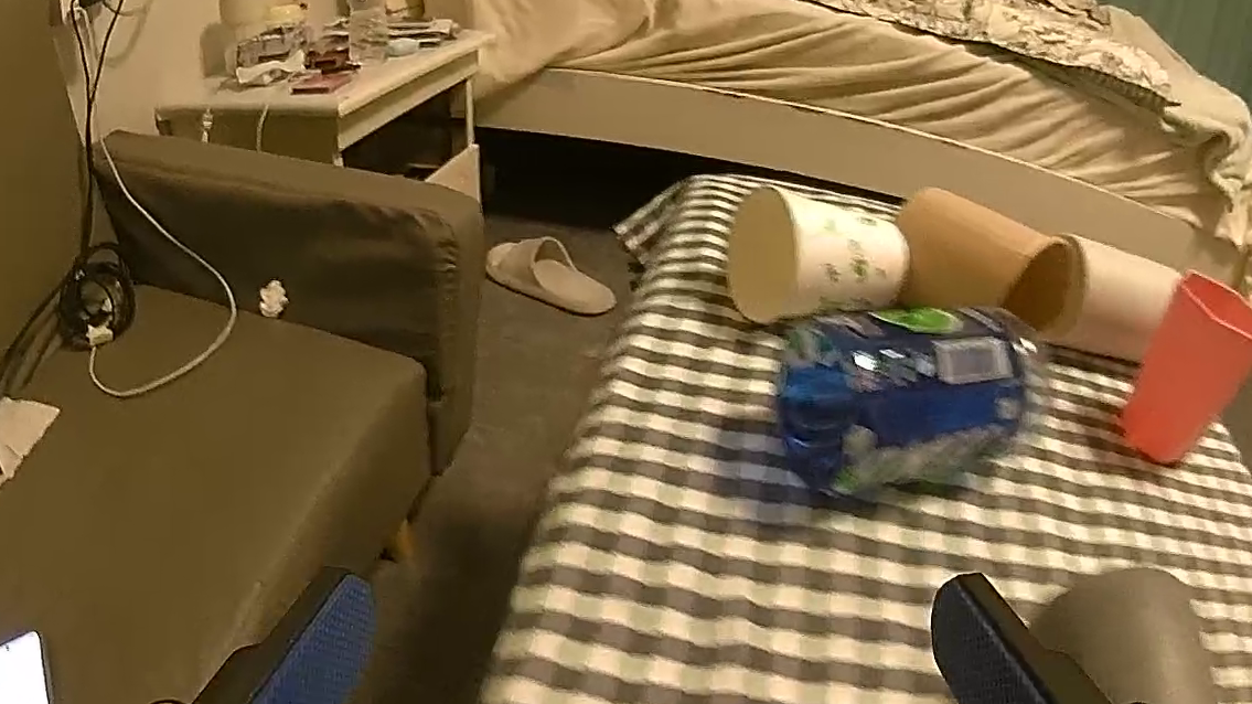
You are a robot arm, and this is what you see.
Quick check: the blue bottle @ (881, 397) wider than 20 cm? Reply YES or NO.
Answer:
NO
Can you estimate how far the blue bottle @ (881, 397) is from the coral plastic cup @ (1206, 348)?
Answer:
20.4 cm
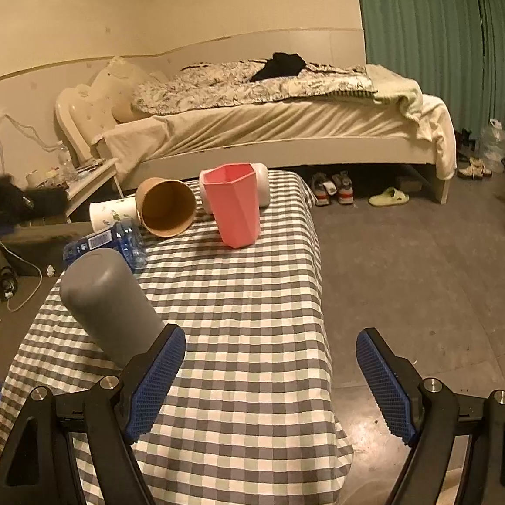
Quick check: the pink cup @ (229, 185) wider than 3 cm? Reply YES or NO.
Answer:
YES
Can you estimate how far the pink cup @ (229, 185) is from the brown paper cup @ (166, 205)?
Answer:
19.9 cm
